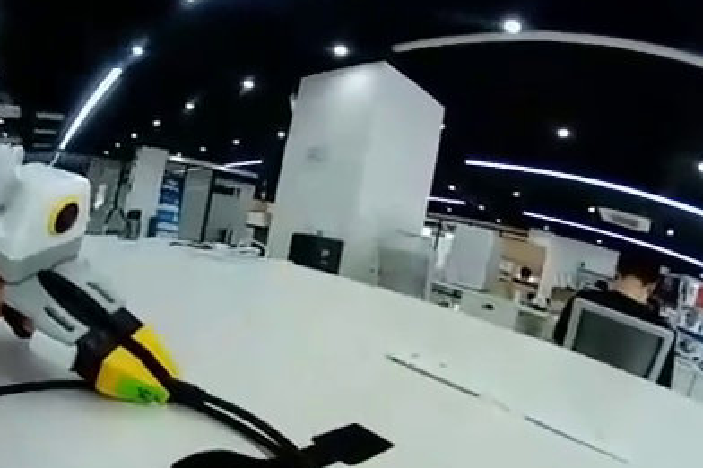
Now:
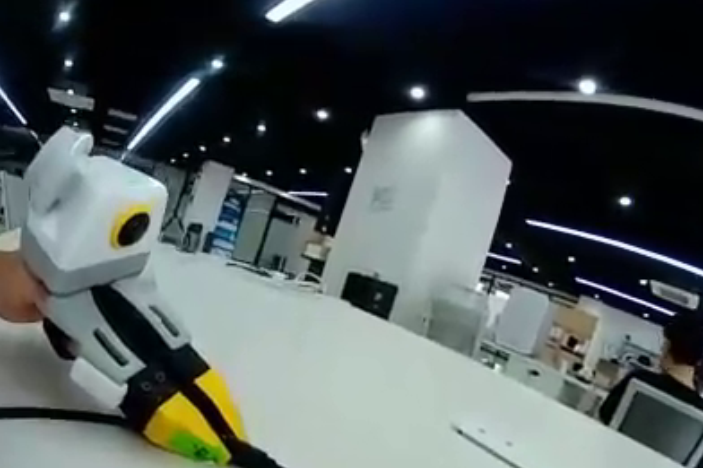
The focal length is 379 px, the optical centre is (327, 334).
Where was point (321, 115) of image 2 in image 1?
[248, 85]
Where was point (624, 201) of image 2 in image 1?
[563, 133]
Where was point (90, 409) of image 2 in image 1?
[51, 378]
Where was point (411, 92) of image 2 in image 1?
[335, 50]
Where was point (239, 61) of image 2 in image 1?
[160, 45]
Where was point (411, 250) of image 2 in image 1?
[352, 203]
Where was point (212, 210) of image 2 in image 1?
[151, 195]
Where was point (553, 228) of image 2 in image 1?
[493, 166]
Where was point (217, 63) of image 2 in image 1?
[138, 50]
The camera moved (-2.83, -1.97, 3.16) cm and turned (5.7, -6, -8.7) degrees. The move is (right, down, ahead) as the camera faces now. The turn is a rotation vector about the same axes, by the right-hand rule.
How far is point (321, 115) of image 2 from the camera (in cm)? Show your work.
Same point in image 1: (248, 85)
Lens distortion: too large to triangulate
Depth by eye ~ 394.5 cm
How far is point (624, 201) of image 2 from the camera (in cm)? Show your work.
Same point in image 1: (563, 133)
Lens distortion: too large to triangulate
Depth by eye ~ 295.1 cm
